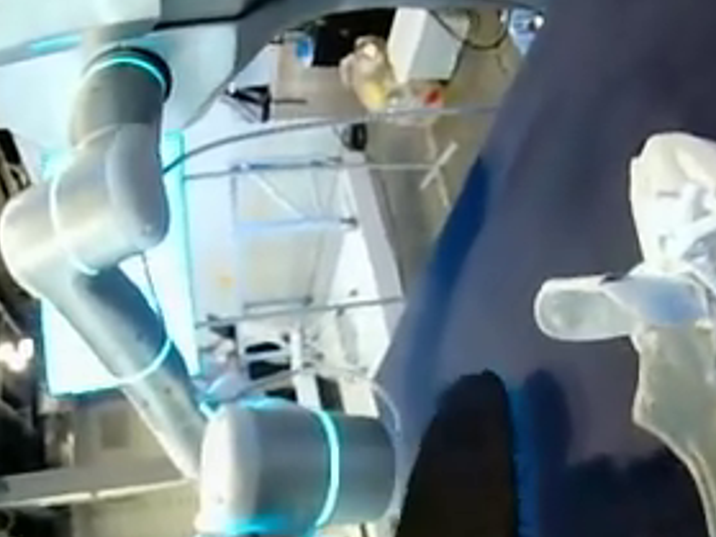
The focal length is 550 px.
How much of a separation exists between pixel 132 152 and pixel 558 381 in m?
0.503

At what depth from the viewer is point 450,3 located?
2.775 ft

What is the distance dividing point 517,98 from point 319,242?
3.513 m

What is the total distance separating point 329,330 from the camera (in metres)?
4.393

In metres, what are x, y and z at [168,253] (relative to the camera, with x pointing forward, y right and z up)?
(2.143, -0.776, 0.085)

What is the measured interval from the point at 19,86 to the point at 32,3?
169 millimetres

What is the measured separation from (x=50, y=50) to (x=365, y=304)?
252.6 centimetres

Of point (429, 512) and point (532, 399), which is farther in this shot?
point (532, 399)

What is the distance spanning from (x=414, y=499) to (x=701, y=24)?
1.207 ft

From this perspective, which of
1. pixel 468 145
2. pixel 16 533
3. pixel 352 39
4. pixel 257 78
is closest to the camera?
pixel 468 145

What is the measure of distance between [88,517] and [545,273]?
691.9cm

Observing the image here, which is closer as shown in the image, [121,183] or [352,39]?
[121,183]

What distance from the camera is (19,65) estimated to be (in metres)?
0.570

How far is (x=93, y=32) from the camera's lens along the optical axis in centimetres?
55.2

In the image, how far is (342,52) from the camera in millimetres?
2577

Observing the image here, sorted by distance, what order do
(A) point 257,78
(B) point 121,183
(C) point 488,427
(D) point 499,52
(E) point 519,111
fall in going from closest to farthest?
1. (C) point 488,427
2. (B) point 121,183
3. (E) point 519,111
4. (D) point 499,52
5. (A) point 257,78

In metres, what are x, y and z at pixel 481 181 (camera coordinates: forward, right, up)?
(0.655, 0.149, 0.111)

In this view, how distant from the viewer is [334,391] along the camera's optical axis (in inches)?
174.69

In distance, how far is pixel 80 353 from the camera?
1950mm

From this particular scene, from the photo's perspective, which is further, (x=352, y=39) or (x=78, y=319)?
(x=352, y=39)

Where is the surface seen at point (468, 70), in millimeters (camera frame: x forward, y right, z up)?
(2226, 457, 875)

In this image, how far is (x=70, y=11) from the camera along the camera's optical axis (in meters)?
0.497

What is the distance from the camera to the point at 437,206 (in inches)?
103.88
